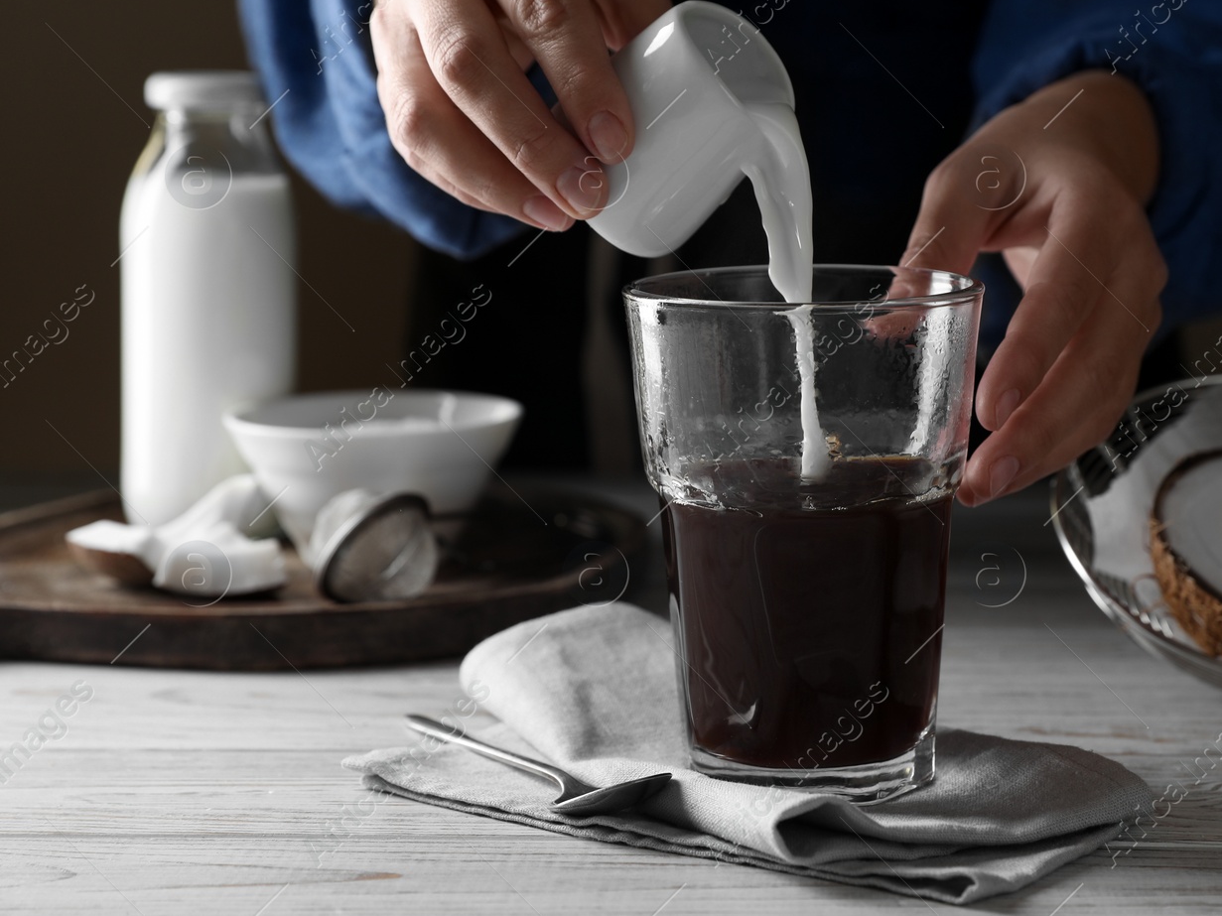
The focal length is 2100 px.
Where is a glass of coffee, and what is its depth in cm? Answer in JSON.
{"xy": [806, 510], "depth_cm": 60.0}
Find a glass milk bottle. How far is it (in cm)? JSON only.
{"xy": [201, 287], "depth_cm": 87.0}
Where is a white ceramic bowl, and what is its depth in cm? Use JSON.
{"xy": [373, 448], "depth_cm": 82.1}
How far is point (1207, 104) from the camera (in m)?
0.798
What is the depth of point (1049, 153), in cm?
72.0
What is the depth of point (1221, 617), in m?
0.697
